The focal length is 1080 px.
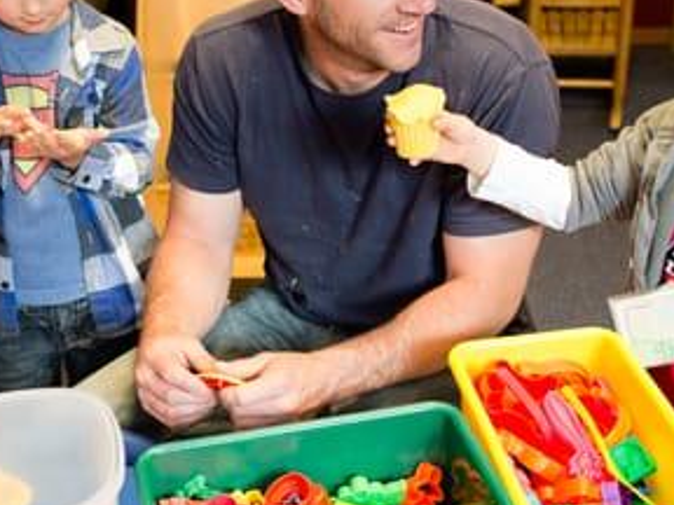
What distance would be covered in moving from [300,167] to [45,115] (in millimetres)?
443

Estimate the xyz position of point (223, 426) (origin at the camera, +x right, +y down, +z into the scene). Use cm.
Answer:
(-17, 26, 163)

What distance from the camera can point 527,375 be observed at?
4.01 ft

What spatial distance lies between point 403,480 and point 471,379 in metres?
0.14

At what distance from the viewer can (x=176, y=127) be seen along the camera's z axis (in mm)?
1691

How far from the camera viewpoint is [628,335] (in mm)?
1350

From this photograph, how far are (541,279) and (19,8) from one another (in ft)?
6.17

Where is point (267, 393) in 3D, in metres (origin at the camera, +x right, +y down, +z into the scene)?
(-0.09, 0.18, 1.37)

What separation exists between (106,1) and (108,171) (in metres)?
2.33

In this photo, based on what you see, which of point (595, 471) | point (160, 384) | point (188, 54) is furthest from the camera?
point (188, 54)

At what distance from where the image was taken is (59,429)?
1.11 m

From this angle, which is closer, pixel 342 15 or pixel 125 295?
pixel 342 15

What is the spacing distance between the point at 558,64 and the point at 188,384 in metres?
3.42

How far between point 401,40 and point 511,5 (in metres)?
3.05

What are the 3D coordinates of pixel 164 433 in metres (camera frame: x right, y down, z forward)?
(-0.26, 0.27, 1.61)

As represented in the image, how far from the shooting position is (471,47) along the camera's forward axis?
1.56 m

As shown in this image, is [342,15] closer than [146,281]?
Yes

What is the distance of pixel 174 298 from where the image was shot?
1.65 meters

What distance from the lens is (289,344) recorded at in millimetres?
1796

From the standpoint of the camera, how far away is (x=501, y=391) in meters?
1.20

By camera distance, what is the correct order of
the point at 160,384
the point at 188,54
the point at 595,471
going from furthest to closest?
the point at 188,54 → the point at 160,384 → the point at 595,471

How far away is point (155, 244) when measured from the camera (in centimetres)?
194

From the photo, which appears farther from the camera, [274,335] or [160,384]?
[274,335]
